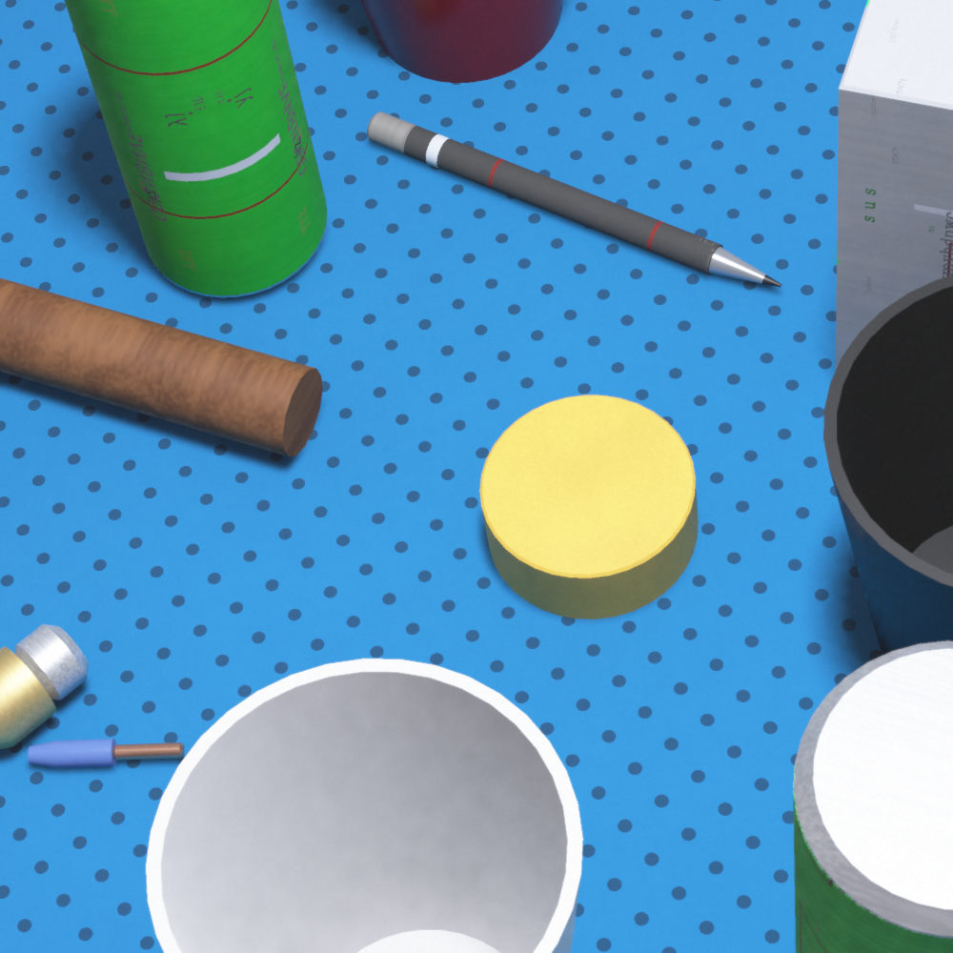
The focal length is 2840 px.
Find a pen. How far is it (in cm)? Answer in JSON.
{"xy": [561, 199], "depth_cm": 80.0}
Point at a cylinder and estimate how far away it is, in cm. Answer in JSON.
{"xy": [590, 506], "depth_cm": 72.8}
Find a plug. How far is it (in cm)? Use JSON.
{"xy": [36, 680], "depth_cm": 72.1}
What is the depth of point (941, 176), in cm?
67.2
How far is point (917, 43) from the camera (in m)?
0.66
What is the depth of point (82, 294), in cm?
81.0
